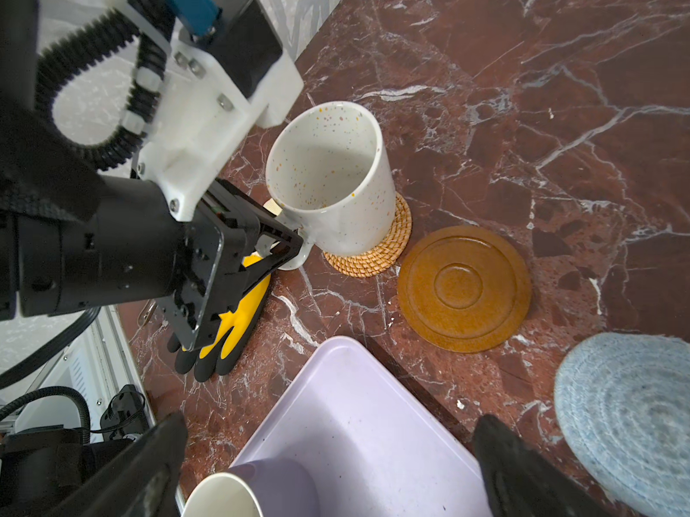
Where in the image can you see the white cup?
[326, 179]

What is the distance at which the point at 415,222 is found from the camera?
1.045 ft

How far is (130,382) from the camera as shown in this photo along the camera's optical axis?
1.363ft

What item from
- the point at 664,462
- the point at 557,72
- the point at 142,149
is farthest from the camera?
the point at 557,72

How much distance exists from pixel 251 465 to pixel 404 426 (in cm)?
13.5

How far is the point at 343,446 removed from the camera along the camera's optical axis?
0.272m

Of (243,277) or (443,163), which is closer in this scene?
(243,277)

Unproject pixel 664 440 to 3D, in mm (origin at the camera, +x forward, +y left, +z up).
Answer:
(200, -203, -109)

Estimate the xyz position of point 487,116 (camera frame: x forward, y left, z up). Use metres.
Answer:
(0.325, -0.151, 0.142)

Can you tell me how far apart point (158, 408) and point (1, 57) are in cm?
43.4

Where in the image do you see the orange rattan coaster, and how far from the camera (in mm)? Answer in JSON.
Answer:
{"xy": [380, 257], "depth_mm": 315}

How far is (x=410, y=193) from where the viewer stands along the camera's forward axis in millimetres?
332

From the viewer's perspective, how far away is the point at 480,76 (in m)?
0.344

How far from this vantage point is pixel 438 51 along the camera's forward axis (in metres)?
0.381

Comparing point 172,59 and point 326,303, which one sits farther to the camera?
point 326,303

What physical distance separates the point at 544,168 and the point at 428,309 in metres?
0.163

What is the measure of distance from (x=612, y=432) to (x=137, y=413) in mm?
496

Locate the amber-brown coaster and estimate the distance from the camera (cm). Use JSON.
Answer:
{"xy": [465, 287], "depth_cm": 27.2}

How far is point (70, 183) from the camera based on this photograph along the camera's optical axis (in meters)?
0.071

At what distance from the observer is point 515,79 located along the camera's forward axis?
1.067 ft
